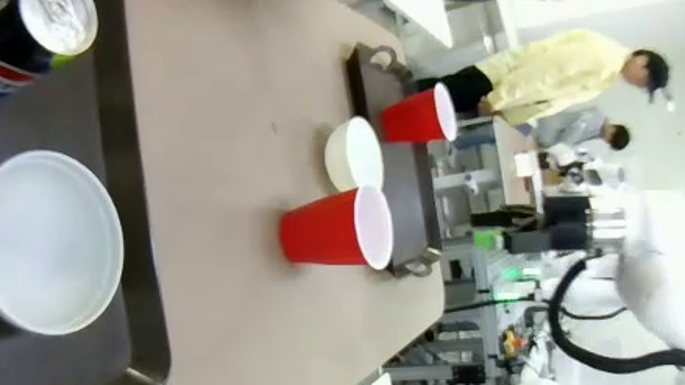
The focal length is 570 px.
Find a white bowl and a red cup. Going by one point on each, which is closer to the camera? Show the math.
White bowl: at (42, 240), depth ≈ 37.0 cm
Red cup: at (344, 228), depth ≈ 62.0 cm
Depths: 37.0 < 62.0
Closer to the camera: white bowl
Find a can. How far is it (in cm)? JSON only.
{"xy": [42, 25], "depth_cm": 27.1}
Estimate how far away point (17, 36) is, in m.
0.27
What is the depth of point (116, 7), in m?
0.44
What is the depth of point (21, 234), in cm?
35.7
